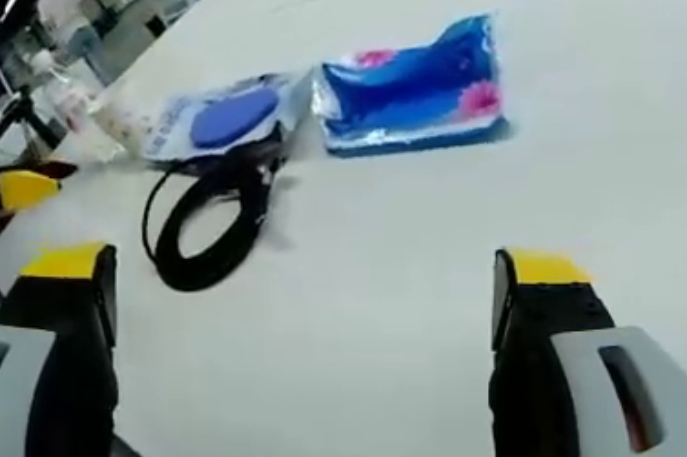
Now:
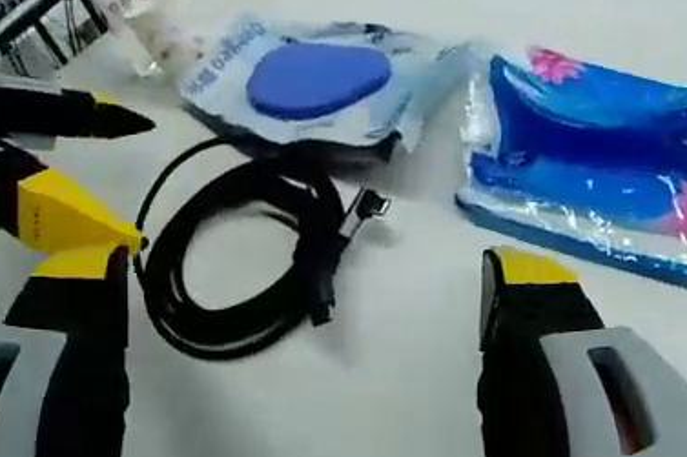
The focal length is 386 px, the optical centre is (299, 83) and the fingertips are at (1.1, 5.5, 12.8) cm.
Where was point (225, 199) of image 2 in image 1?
[193, 202]
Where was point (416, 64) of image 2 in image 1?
[290, 88]
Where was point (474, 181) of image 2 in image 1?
[333, 135]
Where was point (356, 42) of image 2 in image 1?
[254, 89]
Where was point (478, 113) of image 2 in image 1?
[320, 97]
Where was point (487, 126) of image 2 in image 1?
[328, 102]
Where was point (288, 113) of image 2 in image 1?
[220, 142]
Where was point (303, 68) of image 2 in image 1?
[223, 113]
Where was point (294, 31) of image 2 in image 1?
[212, 95]
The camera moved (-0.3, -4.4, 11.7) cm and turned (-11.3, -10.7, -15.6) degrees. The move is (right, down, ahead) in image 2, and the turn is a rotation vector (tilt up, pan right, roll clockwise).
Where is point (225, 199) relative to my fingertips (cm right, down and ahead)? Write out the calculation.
In image 1: (193, 202)
Lens distortion: small
Without the rotation = (193, 202) rotated by (11.3, 10.7, 15.6) degrees = (253, 99)
Parallax in y = 99 - 199 = -100 px
Pixels from centre = 99 - 83 = 16 px
Depth = (focal length * move down - pixels from centre * move ahead) / parallax = (386 * (-4.4) - 16 * 11.7) / (-100) = (-1698.4 - 187.2) / (-100) = -1885.6 / (-100) = 18.9 cm
Right of the camera ~ -3.8 cm
Down from the camera ~ 6.0 cm
From the fingertips = (right, down, depth) - fingertips = (-3.8, 6.0, 18.9) - (1.1, 5.5, 12.8) = (-4.9, 0.5, 6.1) cm
Is that point where the fingertips would close? no
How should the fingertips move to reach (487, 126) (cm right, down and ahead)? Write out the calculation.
In image 1: (328, 102)
Lens distortion: noticeable, but triangulation still works here
Without the rotation = (328, 102) rotated by (11.3, 10.7, 15.6) degrees = (406, 43)
Parallax in y = 43 - 126 = -83 px
Pixels from centre = 43 - 83 = -40 px
Depth = (focal length * move down - pixels from centre * move ahead) / parallax = (386 * (-4.4) - (-40) * 11.7) / (-83) = (-1698.4 - (-468)) / (-83) = -1230.4 / (-83) = 14.8 cm
Right of the camera ~ 7.9 cm
Down from the camera ~ 1.8 cm
From the fingertips = (right, down, depth) - fingertips = (7.9, 1.8, 14.8) - (1.1, 5.5, 12.8) = (6.8, -3.7, 2.0) cm
Is that point where the fingertips would close? no
